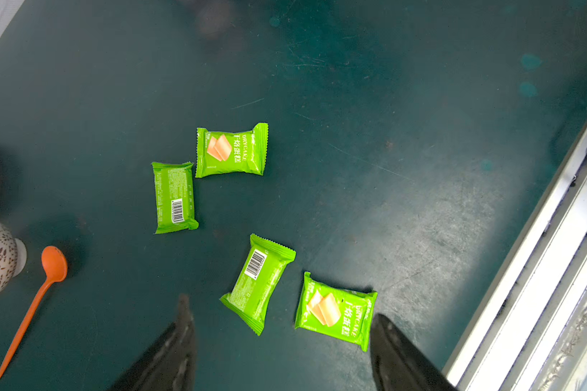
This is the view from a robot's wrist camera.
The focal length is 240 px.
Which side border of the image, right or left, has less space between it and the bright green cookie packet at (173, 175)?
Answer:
left
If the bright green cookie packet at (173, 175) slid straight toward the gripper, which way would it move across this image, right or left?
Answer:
right
